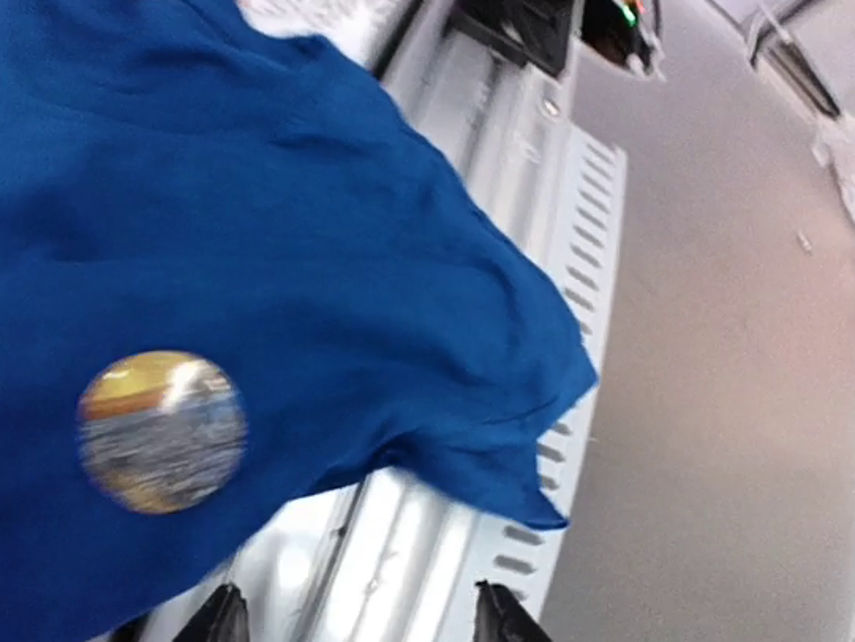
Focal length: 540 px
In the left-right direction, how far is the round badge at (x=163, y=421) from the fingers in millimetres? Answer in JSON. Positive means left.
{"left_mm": 54}
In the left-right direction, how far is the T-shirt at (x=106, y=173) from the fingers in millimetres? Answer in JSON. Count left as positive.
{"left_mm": 83}
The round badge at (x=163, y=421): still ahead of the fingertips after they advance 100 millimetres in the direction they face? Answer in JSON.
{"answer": false}
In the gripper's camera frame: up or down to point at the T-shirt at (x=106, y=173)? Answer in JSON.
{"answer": "up"}
